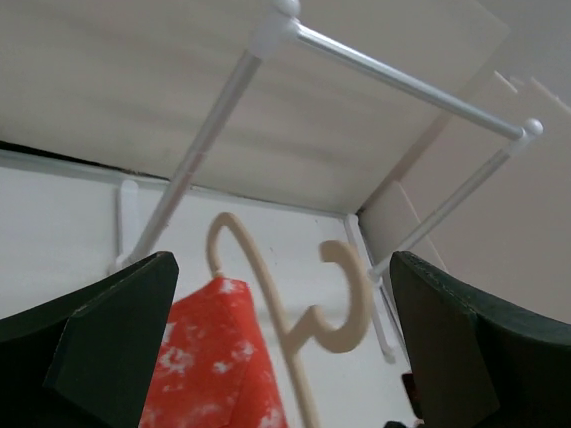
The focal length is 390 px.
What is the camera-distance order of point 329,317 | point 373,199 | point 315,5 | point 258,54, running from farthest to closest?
point 373,199, point 329,317, point 315,5, point 258,54

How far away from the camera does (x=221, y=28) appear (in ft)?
2.00

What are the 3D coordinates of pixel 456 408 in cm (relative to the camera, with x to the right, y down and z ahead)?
(4.0, 4.5, 8.8)

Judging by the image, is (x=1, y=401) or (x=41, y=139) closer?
(x=1, y=401)

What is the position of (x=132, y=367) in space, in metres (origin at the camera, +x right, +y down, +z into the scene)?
(-0.043, 0.043, 0.110)

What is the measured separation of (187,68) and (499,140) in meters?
0.61

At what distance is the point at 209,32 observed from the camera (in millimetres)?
610

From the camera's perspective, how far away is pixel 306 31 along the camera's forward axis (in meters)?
0.37

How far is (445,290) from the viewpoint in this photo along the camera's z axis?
0.10 metres

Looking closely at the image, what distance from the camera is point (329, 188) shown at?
96.9cm

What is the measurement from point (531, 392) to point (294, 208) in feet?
2.94

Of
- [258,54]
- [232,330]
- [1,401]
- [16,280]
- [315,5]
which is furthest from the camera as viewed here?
[315,5]

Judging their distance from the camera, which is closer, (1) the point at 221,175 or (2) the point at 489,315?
(2) the point at 489,315

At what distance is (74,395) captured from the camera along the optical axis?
8.3cm

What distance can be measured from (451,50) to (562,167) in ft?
0.97

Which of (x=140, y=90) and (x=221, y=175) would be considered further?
(x=221, y=175)

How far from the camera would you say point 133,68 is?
2.054 feet

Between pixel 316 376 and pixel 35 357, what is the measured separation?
0.67 m

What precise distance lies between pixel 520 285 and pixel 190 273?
59.2 cm

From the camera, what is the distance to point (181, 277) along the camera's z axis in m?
0.68

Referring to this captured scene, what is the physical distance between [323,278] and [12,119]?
2.092 ft

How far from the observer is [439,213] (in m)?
0.73

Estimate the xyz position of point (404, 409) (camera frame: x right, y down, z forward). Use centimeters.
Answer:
(22.6, 37.2, 73.0)
